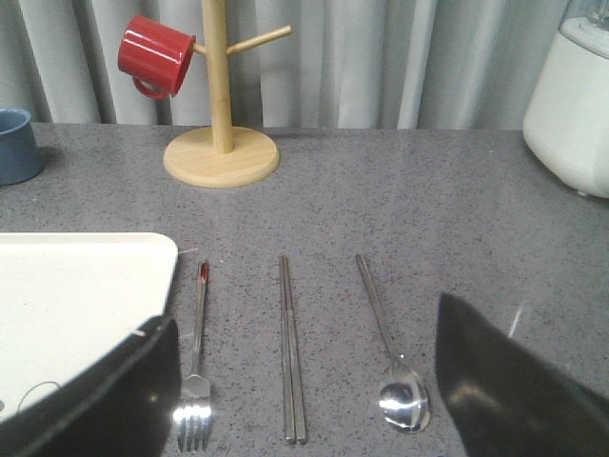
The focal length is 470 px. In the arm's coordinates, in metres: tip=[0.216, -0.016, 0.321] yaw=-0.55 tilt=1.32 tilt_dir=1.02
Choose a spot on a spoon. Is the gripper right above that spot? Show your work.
Spoon: pixel (404, 397)
Going straight down, the gripper lands: below the image
Error right in the image ≈ 0.066 m
Error up in the image ≈ 0.130 m
Image right, in the arm's axes = (cos(yaw), sin(yaw)) = (cos(-0.55), sin(-0.55)) = (0.853, -0.523)
Image up, in the arm's axes = (-sin(yaw), cos(yaw)) = (0.523, 0.853)
Move = error right * image right + error up * image up = 0.066 * (0.853, -0.523) + 0.130 * (0.523, 0.853) = (0.124, 0.076) m
Target = tip + move = (0.216, -0.016) + (0.124, 0.076) = (0.340, 0.060) m
Length of the move = sqrt(0.124^2 + 0.076^2) = 0.145 m
Lined up (within 0.02 m)? 0.145 >= 0.02, so no
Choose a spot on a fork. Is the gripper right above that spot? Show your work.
Fork: pixel (193, 411)
Going straight down, the gripper lands: below the image
Error right in the image ≈ -0.084 m
Error up in the image ≈ 0.115 m
Image right, in the arm's axes = (cos(yaw), sin(yaw)) = (cos(-0.55), sin(-0.55)) = (0.853, -0.523)
Image up, in the arm's axes = (-sin(yaw), cos(yaw)) = (0.523, 0.853)
Move = error right * image right + error up * image up = -0.084 * (0.853, -0.523) + 0.115 * (0.523, 0.853) = (-0.012, 0.142) m
Target = tip + move = (0.216, -0.016) + (-0.012, 0.142) = (0.204, 0.126) m
Length of the move = sqrt((-0.012)^2 + 0.142^2) = 0.143 m
Lined up (within 0.02 m)? 0.143 >= 0.02, so no
